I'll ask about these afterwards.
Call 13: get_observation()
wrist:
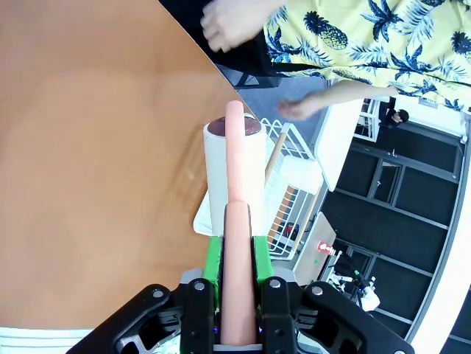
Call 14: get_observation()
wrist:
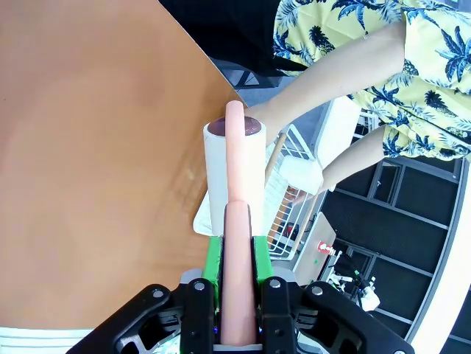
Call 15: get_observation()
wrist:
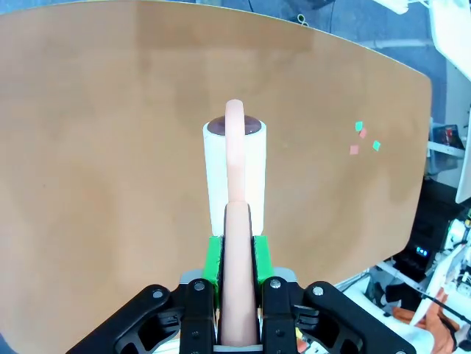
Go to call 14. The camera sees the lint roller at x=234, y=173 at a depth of 171 millimetres.
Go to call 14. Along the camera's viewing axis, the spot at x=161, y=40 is 392 millimetres out.
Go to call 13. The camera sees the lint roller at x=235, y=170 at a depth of 175 millimetres.
